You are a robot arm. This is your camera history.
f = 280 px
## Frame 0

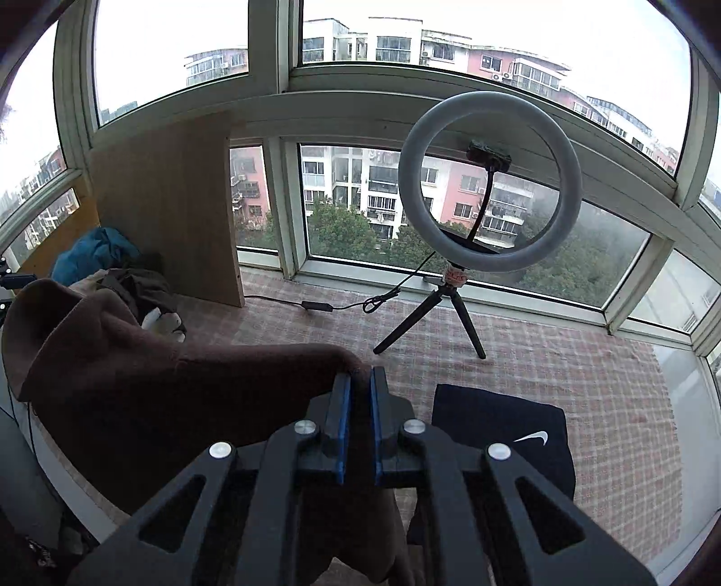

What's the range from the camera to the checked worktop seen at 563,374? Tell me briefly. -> Looks like 18.2 inches.
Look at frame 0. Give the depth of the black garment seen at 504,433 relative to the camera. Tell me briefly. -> About 13.6 inches from the camera.
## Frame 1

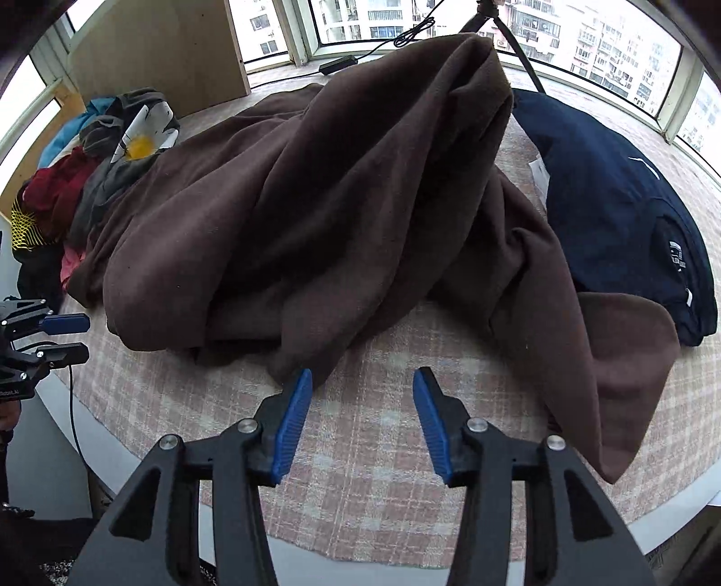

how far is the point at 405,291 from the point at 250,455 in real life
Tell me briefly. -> Around 4.8 inches, point to point.
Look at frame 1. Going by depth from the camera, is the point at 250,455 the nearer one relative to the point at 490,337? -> Yes
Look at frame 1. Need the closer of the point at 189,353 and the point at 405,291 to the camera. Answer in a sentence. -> That would be the point at 405,291.
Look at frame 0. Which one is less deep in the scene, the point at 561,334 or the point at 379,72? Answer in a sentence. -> The nearer one is the point at 379,72.
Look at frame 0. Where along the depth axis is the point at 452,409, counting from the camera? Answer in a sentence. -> It's 15.6 inches away.
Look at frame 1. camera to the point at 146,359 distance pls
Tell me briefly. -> Looks like 8.2 inches.
